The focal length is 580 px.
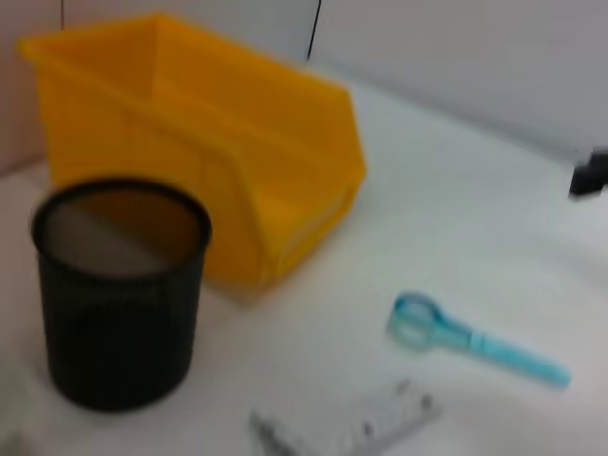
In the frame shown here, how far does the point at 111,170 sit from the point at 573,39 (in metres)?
0.52

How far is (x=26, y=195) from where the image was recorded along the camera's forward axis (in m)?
0.45

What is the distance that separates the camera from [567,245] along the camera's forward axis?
1.779 ft

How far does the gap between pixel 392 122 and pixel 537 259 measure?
0.26 m

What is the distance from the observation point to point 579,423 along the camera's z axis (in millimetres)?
372

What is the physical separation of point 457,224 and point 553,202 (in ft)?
0.45

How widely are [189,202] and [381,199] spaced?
27.3cm

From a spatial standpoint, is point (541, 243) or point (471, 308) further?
point (541, 243)

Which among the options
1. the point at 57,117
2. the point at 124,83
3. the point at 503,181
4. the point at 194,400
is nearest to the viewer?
the point at 194,400

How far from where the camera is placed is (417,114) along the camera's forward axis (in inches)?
28.71

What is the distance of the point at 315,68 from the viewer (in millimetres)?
798

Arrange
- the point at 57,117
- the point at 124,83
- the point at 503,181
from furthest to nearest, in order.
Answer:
the point at 503,181, the point at 124,83, the point at 57,117

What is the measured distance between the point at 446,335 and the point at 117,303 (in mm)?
232

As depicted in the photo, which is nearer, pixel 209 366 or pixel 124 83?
pixel 209 366

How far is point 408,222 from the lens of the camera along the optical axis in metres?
0.52

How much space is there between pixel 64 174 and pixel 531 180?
18.59 inches

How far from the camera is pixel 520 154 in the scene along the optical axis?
689 millimetres

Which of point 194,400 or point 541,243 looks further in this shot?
point 541,243

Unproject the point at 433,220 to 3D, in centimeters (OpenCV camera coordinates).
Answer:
(12.5, -0.9, 53.4)

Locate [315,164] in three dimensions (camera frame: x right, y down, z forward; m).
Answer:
(0.015, -0.052, 0.461)

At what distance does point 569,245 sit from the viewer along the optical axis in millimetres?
543

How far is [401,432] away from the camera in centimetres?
34.0

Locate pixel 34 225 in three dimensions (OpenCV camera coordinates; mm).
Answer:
(-120, -2, 266)
